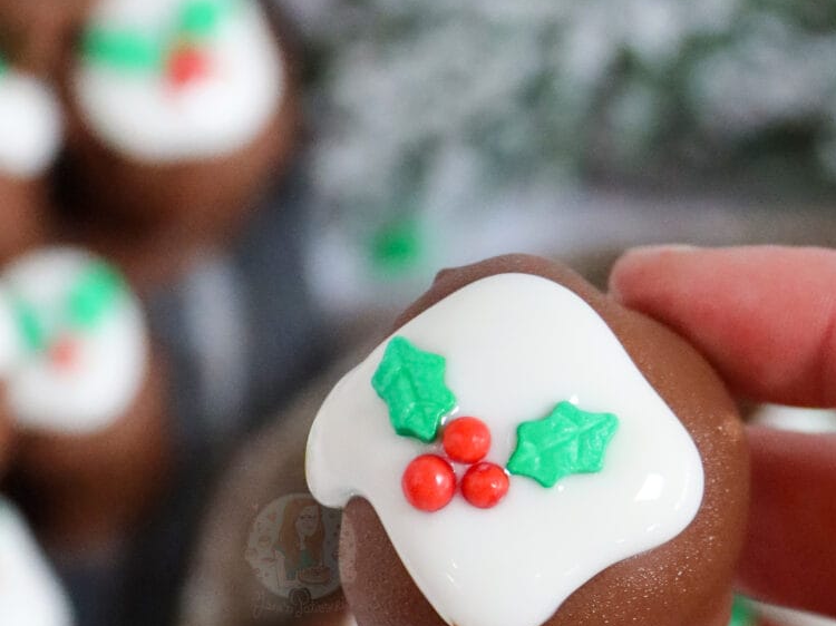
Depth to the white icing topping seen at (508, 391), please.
8.6 inches.
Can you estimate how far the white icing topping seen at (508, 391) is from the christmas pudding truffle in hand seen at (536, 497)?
0.4 inches.
